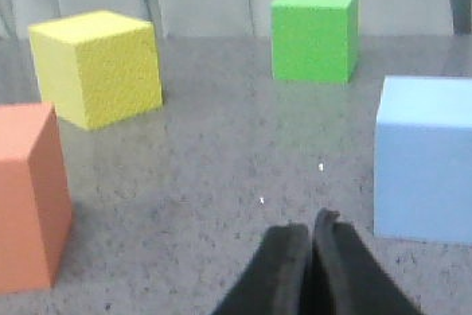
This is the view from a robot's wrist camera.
Were the blue block at column 444, row 144 swapped with the yellow cube at column 97, row 57, would the blue block at column 444, row 144 move toward the right side of the frame? -> no
If the blue block at column 444, row 144 got shoved away from the yellow cube at column 97, row 57, would it move to the right from the camera's view? -> yes
Using a depth slice that isolates whichever of the yellow cube at column 97, row 57 and the blue block at column 444, row 144 is nearer, would the slice exclude the blue block at column 444, row 144? -> no
If you rotated this photo by 180 degrees, would the yellow cube at column 97, row 57 be the higher of the two, compared with the blue block at column 444, row 144? -> no
